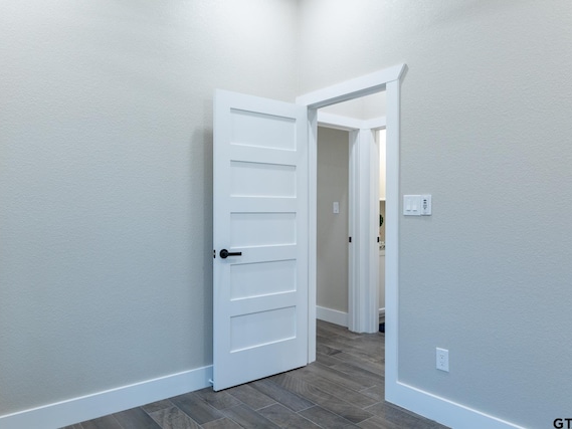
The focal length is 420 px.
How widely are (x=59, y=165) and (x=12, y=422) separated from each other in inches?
55.0

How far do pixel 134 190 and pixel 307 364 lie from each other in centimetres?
187

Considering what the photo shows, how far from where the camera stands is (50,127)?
2.34 metres

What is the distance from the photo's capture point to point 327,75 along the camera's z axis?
3.17 metres

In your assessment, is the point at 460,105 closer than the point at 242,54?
Yes

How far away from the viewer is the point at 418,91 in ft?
8.22

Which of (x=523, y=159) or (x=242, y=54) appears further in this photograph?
(x=242, y=54)

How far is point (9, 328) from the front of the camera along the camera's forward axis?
2232 millimetres

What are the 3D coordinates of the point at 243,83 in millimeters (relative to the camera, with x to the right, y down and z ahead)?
(-315, -974, 3135)

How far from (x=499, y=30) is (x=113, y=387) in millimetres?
2953

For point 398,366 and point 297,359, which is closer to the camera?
point 398,366

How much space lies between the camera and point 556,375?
195 cm

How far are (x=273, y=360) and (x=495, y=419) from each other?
1478 millimetres

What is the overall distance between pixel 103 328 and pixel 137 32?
6.00 ft

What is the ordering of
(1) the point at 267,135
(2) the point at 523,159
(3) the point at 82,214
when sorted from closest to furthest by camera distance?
(2) the point at 523,159 → (3) the point at 82,214 → (1) the point at 267,135

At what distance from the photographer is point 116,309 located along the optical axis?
2.56 m

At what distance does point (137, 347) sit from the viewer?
2.65 meters

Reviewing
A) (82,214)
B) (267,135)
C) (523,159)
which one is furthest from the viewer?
(267,135)

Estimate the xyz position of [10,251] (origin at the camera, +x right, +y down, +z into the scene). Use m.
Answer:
(-1.46, 0.20, 2.24)

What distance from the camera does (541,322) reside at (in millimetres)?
1992

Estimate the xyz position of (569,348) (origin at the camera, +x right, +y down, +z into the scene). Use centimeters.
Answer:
(129, 61, 191)

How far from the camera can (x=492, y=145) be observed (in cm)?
218

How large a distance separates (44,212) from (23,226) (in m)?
0.12
